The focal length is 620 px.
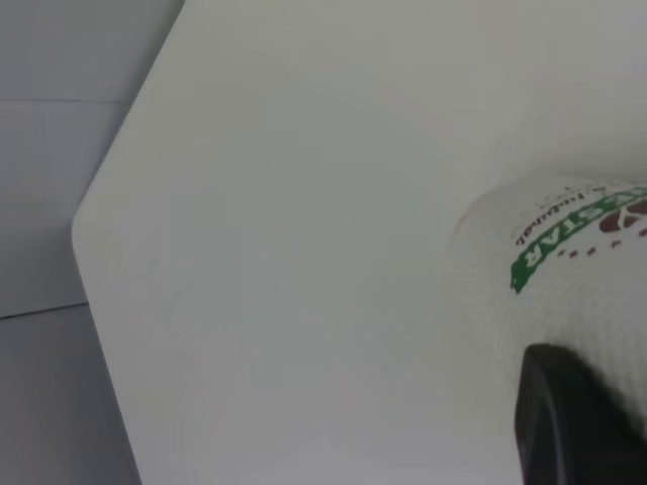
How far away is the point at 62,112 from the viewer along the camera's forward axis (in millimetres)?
517

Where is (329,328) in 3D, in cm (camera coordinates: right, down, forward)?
(-0.1, 4.6, 35.8)

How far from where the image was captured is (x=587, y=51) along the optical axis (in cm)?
23.1

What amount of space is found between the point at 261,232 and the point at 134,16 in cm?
19.1

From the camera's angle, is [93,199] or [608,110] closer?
[608,110]

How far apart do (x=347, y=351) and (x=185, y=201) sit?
7.28 inches

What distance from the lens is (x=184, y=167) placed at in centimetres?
45.2

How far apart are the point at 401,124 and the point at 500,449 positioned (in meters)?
0.158

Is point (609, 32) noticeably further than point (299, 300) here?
No

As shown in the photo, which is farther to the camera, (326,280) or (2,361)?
(2,361)

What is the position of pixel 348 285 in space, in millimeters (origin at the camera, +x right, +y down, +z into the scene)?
(10, 20, 341)

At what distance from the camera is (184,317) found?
1.570 ft

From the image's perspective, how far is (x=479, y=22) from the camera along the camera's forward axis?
0.863ft

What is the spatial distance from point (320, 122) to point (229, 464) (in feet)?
0.854

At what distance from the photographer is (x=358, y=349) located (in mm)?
341

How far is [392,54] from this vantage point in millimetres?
299

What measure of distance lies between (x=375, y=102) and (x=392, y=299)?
10.1 cm

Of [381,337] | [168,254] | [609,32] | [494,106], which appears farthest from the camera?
[168,254]

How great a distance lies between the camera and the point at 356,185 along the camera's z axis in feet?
1.077

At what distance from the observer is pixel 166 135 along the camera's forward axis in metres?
0.466

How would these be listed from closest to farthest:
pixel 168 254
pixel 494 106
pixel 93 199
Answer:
pixel 494 106
pixel 168 254
pixel 93 199

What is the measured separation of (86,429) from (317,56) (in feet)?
1.651

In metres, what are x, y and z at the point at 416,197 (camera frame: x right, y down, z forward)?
(0.042, -0.025, 0.300)
